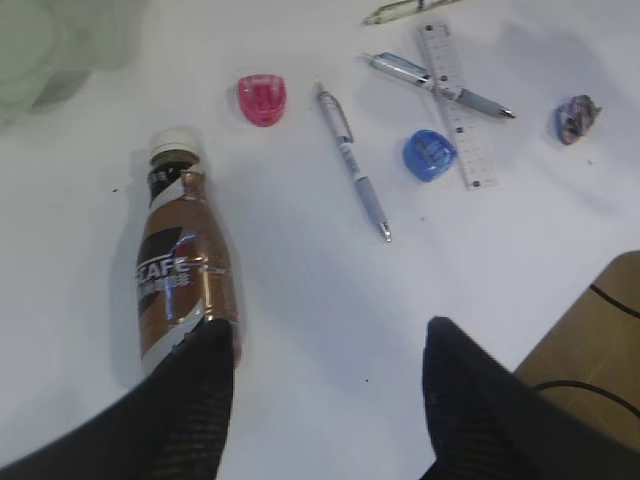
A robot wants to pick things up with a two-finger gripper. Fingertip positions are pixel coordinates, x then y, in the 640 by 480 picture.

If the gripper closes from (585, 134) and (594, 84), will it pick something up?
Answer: No

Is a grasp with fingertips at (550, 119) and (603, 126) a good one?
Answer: Yes

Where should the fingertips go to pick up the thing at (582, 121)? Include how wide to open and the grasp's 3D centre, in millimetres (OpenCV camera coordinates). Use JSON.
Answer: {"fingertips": [[552, 99], [594, 143]], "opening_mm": 55, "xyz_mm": [232, -94, 455]}

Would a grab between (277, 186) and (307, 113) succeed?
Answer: No

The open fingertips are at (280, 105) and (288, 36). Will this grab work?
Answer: No

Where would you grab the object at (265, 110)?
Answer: [[223, 98], [296, 111]]

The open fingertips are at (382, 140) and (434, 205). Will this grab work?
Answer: No

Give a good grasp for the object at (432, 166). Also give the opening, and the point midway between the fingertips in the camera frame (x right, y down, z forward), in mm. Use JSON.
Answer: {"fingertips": [[397, 135], [454, 181]], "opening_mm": 61, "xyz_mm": [88, -55, 412]}

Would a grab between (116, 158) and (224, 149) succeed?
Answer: No

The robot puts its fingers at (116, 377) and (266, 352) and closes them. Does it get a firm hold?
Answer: No

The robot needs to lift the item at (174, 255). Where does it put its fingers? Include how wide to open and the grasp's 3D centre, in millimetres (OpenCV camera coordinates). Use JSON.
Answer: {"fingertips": [[120, 248], [238, 233]], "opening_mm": 75, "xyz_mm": [-92, 12, 326]}

